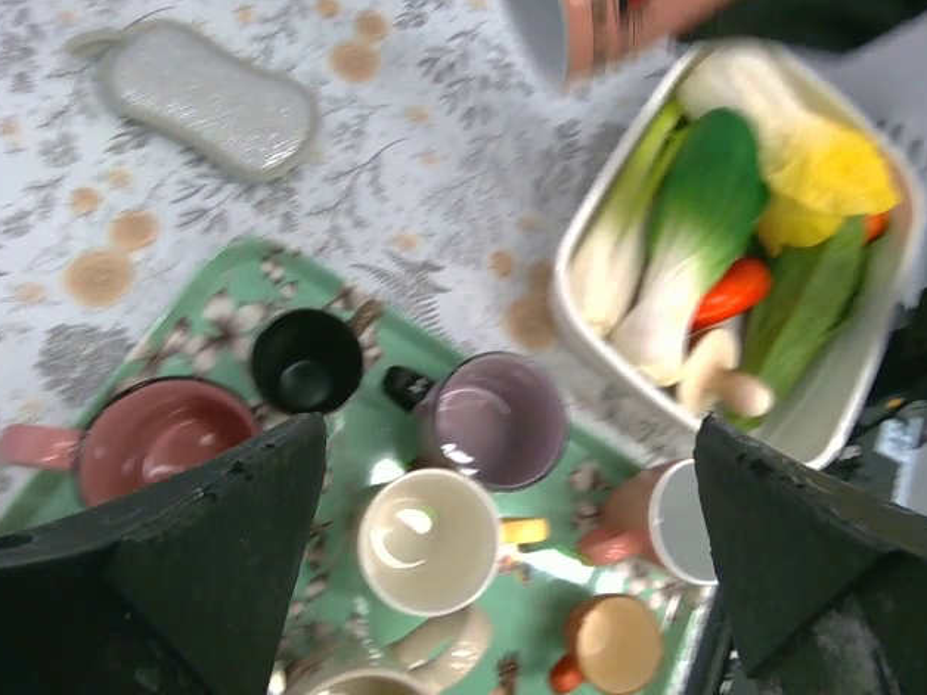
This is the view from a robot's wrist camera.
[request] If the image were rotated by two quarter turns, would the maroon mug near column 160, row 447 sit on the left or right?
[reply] Right.
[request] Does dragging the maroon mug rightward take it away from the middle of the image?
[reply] No.
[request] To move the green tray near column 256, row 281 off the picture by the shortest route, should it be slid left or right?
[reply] Left.
